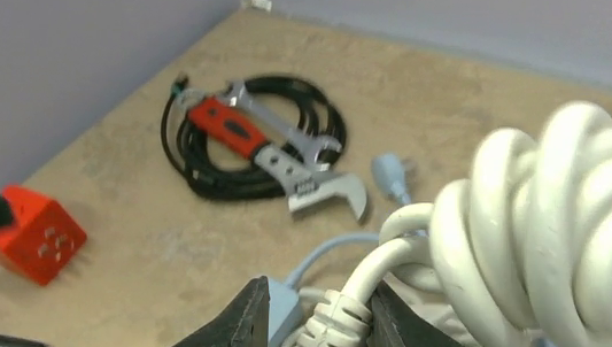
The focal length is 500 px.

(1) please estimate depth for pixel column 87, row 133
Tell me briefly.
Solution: Around 0.584 m.
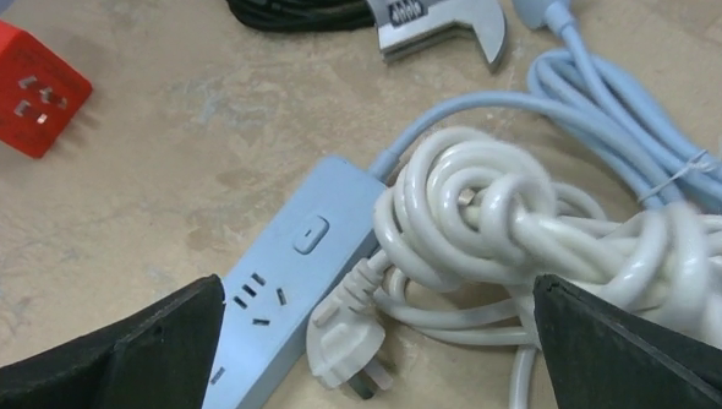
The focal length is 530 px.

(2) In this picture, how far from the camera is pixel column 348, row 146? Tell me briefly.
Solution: Pixel column 348, row 146 sits about 0.285 m away.
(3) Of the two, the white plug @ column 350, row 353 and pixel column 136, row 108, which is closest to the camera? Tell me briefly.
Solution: the white plug @ column 350, row 353
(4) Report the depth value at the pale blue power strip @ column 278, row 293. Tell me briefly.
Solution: It's 0.233 m away.
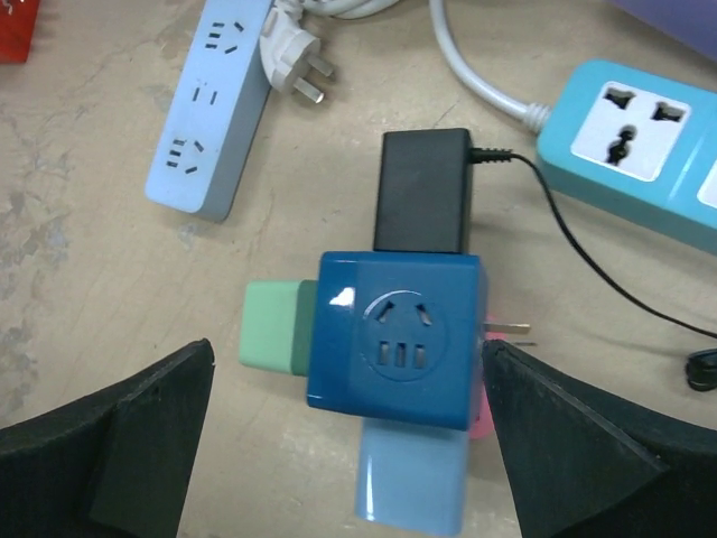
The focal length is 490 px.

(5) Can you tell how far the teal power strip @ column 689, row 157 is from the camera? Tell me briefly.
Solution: Estimated at 0.186 m.
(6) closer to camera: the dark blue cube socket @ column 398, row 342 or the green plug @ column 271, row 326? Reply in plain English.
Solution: The dark blue cube socket, by the look of it.
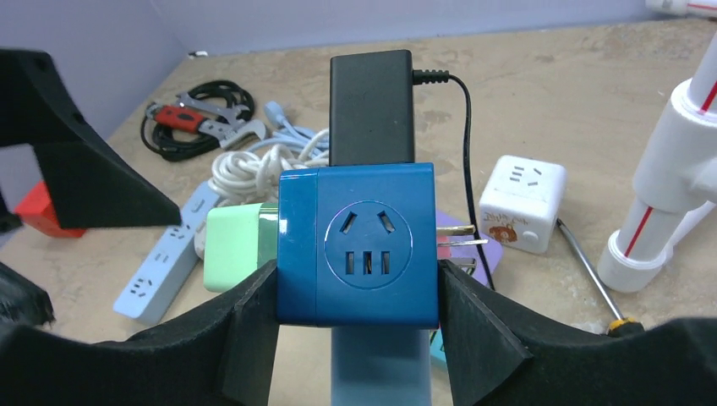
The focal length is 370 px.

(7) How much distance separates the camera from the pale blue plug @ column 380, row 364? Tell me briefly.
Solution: It's roughly 0.141 m from the lens.
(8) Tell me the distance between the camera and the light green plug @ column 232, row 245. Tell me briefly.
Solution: It's roughly 0.164 m from the lens.
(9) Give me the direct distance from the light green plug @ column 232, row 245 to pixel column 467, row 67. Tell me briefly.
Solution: Somewhere around 0.440 m.
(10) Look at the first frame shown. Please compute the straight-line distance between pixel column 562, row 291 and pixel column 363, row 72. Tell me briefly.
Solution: Straight line: 0.491 m.
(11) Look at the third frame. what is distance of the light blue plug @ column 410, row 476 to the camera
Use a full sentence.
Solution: The camera is 0.182 m from the light blue plug @ column 410, row 476.
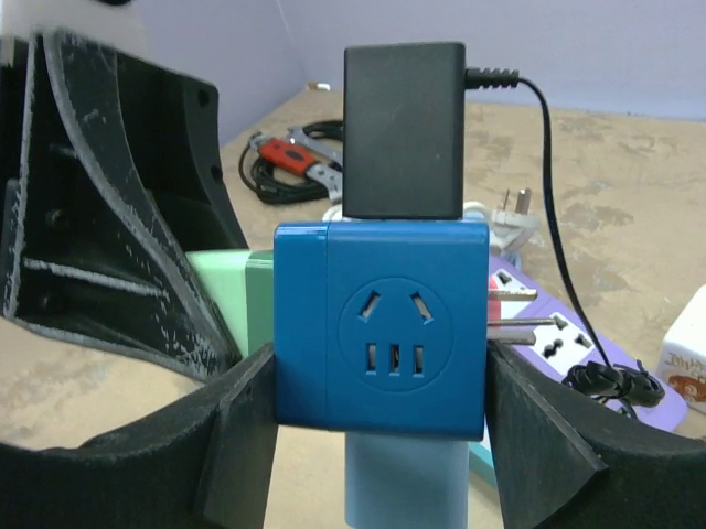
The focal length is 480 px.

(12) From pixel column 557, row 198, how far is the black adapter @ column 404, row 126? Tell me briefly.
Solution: My estimate is 0.390 m.
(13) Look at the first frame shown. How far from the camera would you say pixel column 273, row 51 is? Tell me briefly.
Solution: The camera is 0.629 m from pixel column 273, row 51.
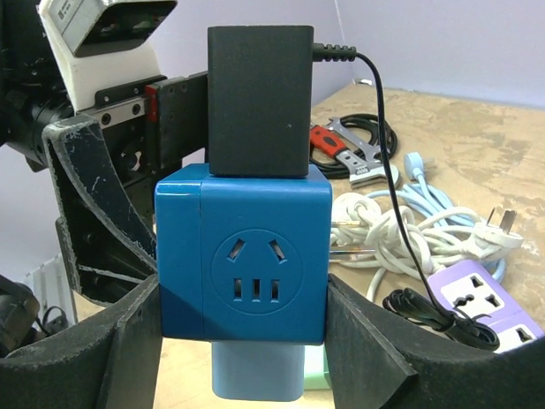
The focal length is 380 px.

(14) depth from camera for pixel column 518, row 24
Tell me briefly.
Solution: Close to 0.562 m.
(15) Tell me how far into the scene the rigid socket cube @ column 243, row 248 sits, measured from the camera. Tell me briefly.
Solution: It's about 0.124 m away.
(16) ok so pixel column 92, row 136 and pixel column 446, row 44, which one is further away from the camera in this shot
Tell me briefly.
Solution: Pixel column 446, row 44 is the farther one.
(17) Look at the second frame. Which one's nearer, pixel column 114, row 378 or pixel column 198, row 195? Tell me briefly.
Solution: Pixel column 114, row 378, it seems.
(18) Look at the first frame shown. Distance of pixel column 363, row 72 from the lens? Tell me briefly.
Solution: 0.564 m from the camera.
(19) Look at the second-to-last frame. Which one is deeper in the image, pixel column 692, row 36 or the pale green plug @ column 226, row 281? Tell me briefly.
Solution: It's pixel column 692, row 36.
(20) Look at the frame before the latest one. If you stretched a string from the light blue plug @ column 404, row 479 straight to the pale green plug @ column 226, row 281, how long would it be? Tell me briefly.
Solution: My estimate is 0.082 m.
